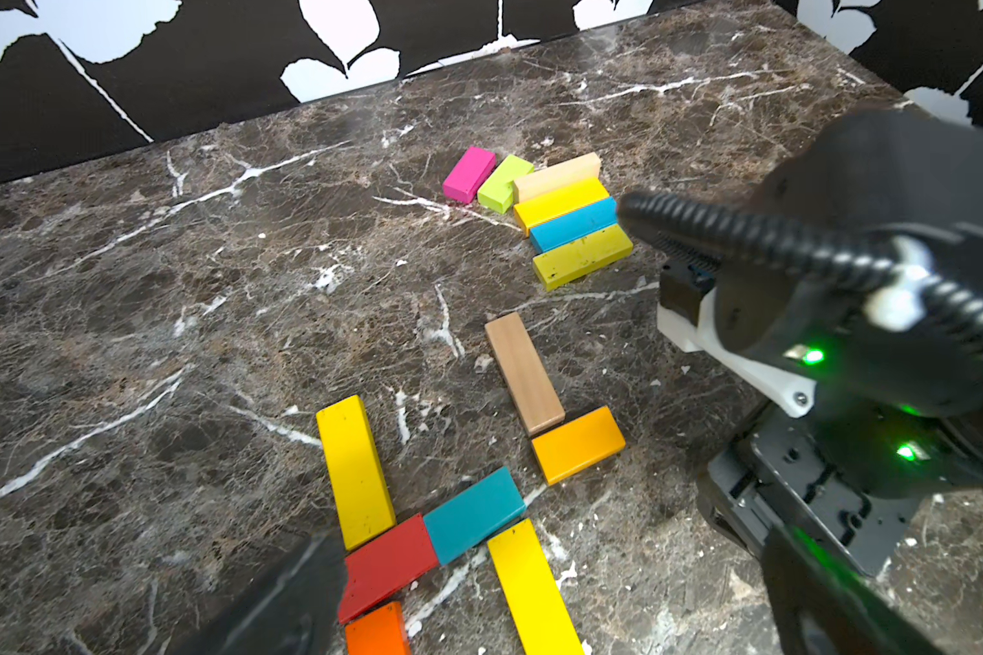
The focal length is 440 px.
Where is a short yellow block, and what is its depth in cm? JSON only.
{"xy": [581, 443], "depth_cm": 30.0}
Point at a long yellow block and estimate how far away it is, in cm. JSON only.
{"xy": [533, 596], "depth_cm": 25.5}
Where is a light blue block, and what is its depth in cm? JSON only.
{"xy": [486, 507], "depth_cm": 27.8}
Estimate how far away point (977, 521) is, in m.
0.298
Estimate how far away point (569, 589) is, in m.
0.269
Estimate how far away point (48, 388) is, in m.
0.323
